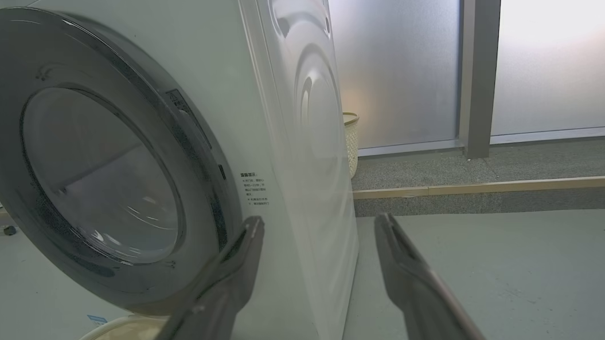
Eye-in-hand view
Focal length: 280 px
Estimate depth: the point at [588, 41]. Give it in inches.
37.8 in
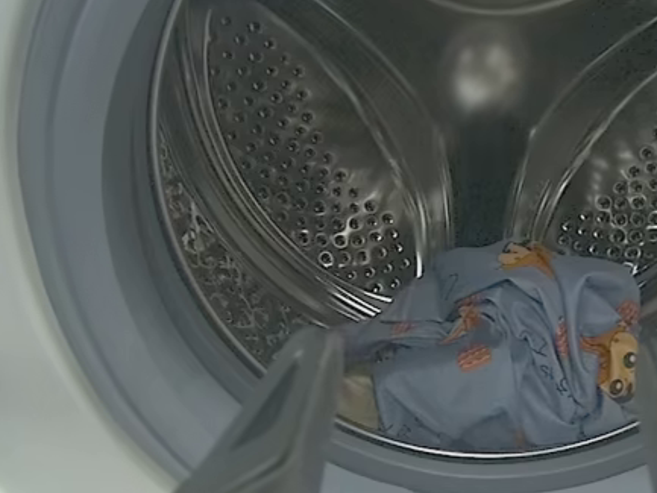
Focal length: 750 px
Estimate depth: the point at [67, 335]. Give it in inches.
12.1 in
